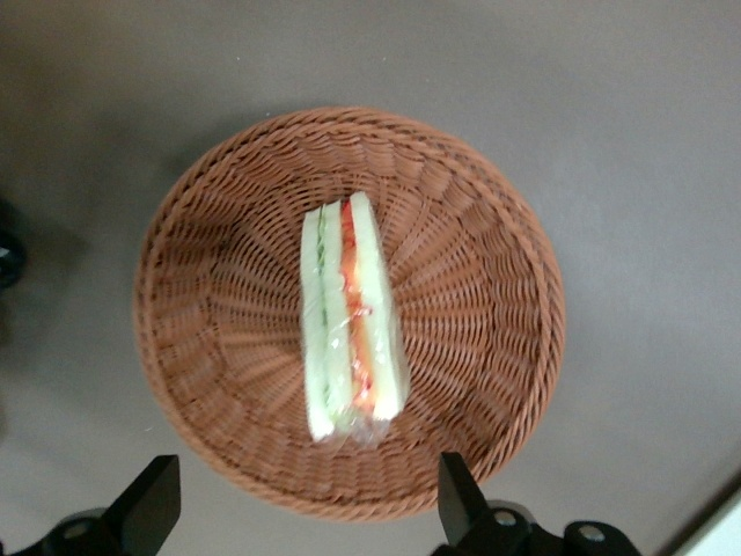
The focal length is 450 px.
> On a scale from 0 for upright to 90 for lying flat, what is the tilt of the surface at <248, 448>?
About 33°
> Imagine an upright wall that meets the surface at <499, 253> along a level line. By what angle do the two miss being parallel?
About 26°
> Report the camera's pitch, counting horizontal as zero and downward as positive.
About 76°
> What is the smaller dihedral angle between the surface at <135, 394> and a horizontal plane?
About 0°
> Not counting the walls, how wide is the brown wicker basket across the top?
About 27.4 cm
